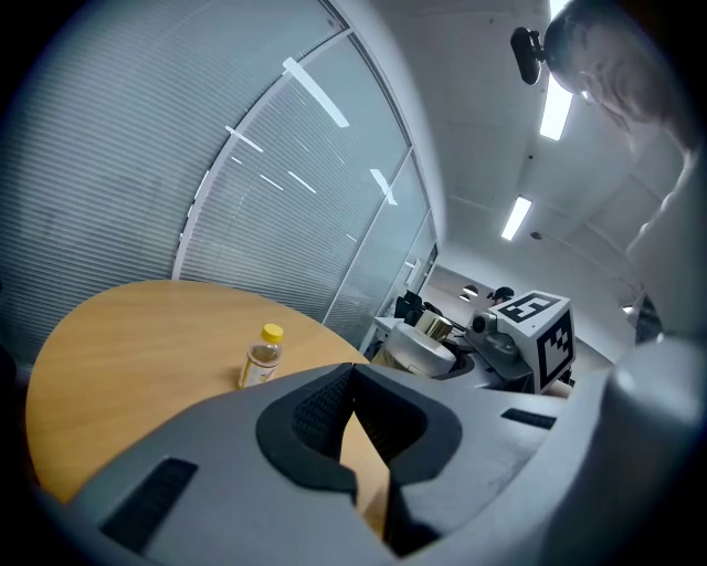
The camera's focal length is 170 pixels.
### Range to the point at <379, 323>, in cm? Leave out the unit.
156.6

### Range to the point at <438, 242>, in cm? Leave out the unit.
319.3

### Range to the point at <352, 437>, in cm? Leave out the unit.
31.5

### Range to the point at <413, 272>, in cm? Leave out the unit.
276.4

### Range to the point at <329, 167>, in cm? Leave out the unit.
87.0

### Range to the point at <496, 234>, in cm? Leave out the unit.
310.3

